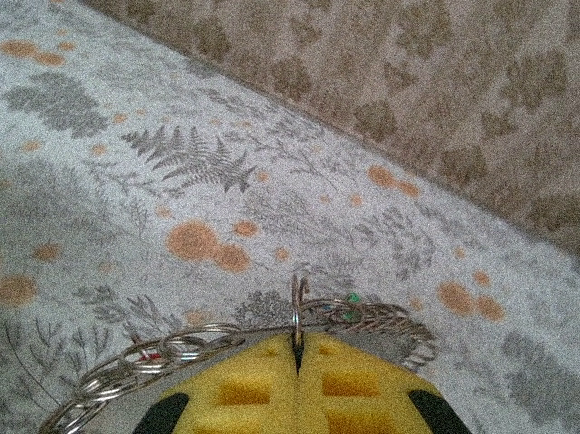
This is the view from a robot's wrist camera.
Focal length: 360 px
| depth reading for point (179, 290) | 30.7cm |
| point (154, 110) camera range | 44.4cm |
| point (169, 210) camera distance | 35.6cm |
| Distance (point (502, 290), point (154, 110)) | 47.3cm |
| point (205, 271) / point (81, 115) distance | 25.0cm |
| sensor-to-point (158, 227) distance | 34.0cm |
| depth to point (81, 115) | 40.6cm |
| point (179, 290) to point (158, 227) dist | 7.1cm |
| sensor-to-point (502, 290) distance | 40.5cm |
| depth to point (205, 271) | 32.4cm |
